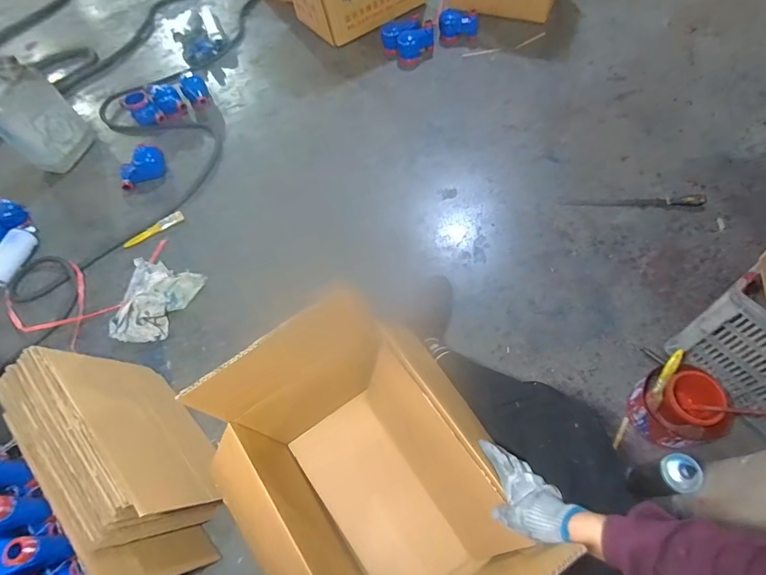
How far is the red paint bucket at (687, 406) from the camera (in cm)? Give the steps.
Edge pixels: (626, 407), (732, 407)
Physical size ≈ 21.5 cm
Size in pixels = 732 - 626 = 106 px
Focal length ≈ 400 px
Depth = focal length * physical size / size in pixels = 400 * 21.5 / 106 = 81.1 cm
